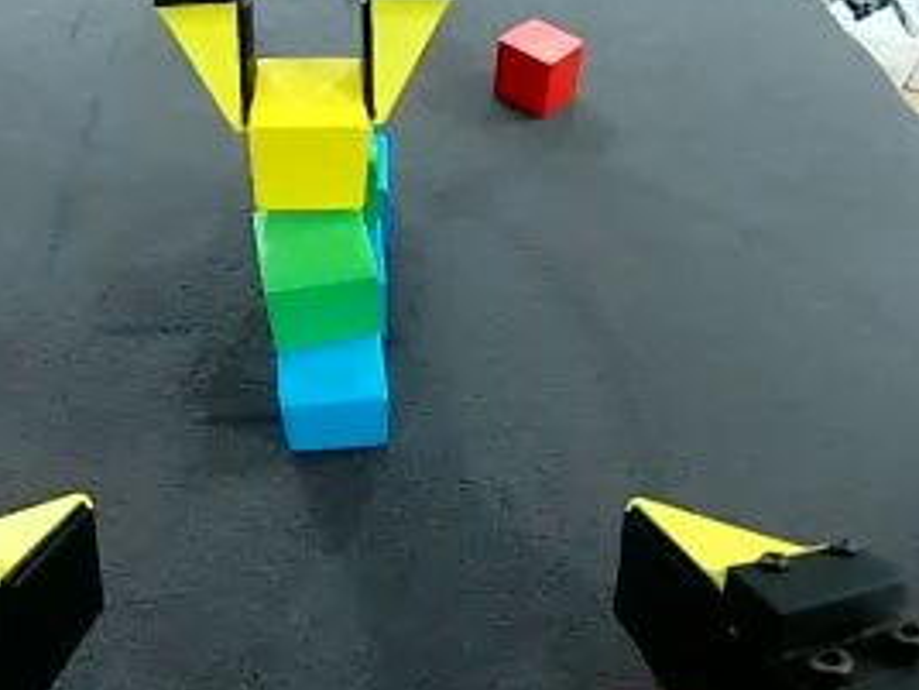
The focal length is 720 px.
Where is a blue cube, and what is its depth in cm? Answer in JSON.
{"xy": [334, 393], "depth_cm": 20.1}
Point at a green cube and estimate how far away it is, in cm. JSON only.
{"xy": [317, 255], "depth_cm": 19.6}
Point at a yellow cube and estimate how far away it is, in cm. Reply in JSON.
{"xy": [303, 125], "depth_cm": 18.0}
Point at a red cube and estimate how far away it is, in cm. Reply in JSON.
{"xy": [540, 60], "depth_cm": 30.7}
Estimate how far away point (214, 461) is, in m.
0.217
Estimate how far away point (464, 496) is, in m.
0.208
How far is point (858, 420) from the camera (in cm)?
21.3
